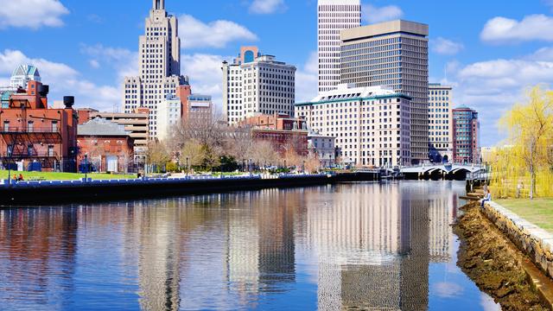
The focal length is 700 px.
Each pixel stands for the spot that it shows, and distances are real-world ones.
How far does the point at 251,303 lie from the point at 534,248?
40.3 feet

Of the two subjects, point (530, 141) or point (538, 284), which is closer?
point (538, 284)

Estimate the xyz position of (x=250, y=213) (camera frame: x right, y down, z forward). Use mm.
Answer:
(-2544, 5630, 67750)

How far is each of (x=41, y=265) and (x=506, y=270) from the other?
21.8 m

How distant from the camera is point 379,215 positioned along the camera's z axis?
67000 millimetres

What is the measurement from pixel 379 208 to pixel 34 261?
48128 millimetres

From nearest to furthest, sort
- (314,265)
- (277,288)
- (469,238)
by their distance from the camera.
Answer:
(277,288), (314,265), (469,238)

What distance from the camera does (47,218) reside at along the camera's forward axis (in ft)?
194

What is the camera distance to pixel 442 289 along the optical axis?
29938 millimetres

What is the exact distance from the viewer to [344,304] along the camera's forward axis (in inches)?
1059

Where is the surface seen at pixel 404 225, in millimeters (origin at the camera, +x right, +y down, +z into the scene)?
(10249, 5625, 56062)

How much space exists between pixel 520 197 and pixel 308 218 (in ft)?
62.7

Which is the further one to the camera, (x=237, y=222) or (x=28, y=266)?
(x=237, y=222)

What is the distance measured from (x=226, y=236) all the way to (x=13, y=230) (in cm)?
1556

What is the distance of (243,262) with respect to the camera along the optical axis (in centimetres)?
3600

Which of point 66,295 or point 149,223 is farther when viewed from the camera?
point 149,223

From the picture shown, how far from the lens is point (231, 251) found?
39.6 meters

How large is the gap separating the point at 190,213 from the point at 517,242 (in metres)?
37.6

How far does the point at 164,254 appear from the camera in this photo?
38.3 metres

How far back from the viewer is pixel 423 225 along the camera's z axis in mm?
57062

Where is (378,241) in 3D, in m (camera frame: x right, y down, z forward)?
(6.59, 5.54, 45.19)

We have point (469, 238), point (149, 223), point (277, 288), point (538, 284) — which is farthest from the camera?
point (149, 223)

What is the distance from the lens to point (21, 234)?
4697 centimetres
